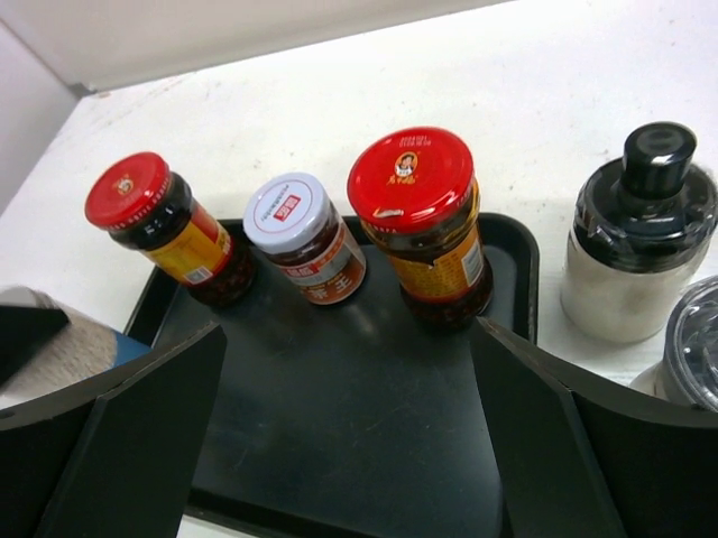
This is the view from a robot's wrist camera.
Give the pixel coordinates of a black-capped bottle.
[644, 224]
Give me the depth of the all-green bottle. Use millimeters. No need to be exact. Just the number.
Can't see any all-green bottle
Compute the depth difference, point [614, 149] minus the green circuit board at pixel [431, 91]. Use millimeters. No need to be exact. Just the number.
Not visible
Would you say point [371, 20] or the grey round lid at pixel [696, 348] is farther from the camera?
point [371, 20]
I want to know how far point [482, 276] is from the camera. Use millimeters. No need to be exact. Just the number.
288
